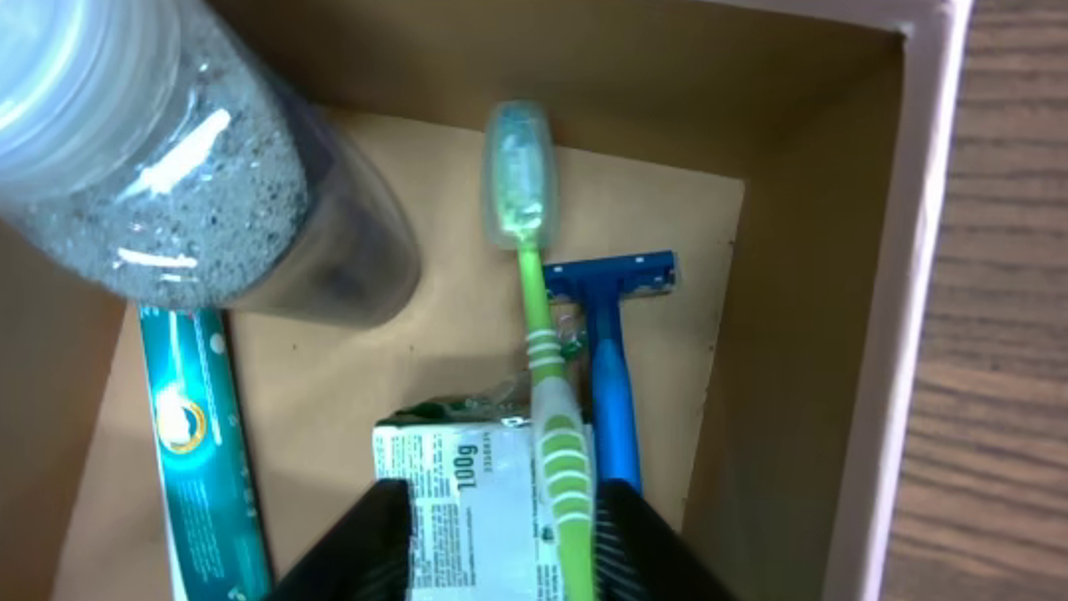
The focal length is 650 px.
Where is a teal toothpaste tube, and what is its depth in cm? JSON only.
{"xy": [201, 443], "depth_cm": 18.1}
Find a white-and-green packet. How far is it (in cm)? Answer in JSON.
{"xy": [468, 524], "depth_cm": 15.8}
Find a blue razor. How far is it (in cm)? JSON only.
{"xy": [613, 354], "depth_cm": 17.0}
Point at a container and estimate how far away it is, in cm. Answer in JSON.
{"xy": [924, 225], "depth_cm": 8.7}
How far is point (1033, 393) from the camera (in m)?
0.18
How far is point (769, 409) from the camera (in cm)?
13.0
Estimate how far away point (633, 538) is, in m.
0.07
